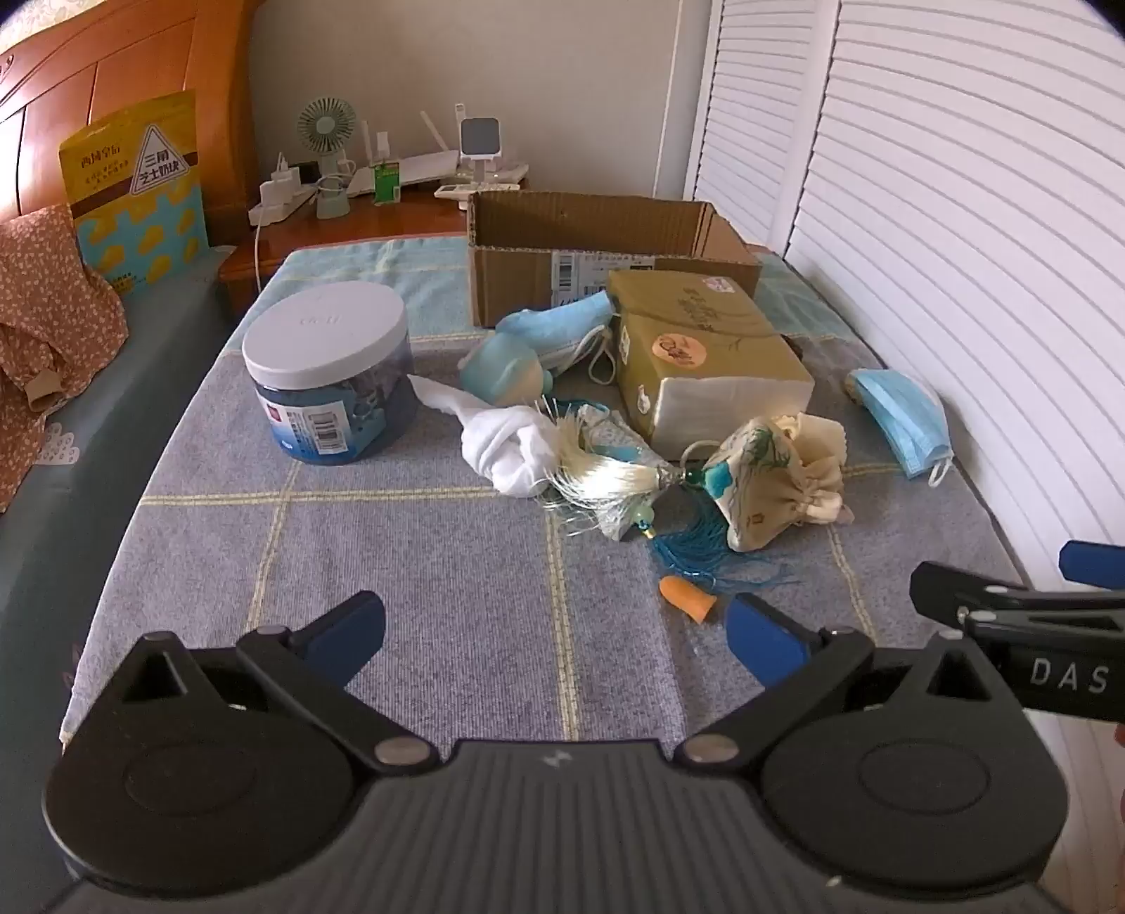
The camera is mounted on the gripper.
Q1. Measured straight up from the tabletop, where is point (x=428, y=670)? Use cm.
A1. Point (x=428, y=670) is 0.0 centimetres above the tabletop.

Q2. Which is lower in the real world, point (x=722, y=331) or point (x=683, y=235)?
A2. Of point (x=722, y=331) and point (x=683, y=235), point (x=683, y=235) is lower.

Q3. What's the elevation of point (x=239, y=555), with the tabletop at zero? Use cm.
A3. Point (x=239, y=555) is 0.0 centimetres above the tabletop.

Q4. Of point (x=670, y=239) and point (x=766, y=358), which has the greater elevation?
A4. Of point (x=670, y=239) and point (x=766, y=358), point (x=766, y=358) is higher.

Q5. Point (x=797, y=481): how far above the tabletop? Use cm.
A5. Point (x=797, y=481) is 3.2 centimetres above the tabletop.

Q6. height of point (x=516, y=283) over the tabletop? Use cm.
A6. Measured up from the tabletop, point (x=516, y=283) is at 4.1 centimetres.

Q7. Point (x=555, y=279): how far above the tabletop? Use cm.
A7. Point (x=555, y=279) is 4.4 centimetres above the tabletop.

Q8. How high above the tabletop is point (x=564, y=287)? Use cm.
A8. Measured up from the tabletop, point (x=564, y=287) is at 3.6 centimetres.

